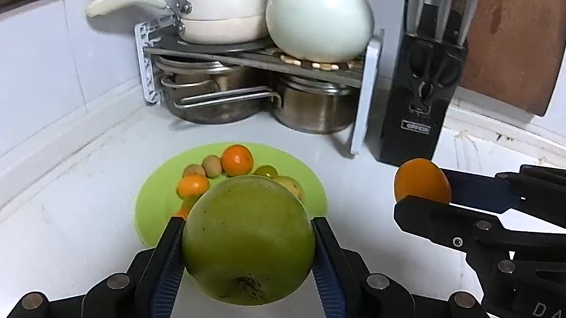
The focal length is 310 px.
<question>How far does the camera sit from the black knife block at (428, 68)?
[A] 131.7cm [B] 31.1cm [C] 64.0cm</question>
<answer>B</answer>
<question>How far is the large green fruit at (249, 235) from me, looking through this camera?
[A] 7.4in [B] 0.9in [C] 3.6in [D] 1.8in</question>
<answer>C</answer>
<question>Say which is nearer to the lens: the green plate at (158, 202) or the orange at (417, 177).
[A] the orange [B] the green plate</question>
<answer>A</answer>
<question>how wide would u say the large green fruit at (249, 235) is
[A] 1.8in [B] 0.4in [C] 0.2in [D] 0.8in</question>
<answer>A</answer>
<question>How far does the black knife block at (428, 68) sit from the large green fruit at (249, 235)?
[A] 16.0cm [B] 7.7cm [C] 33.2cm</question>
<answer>C</answer>
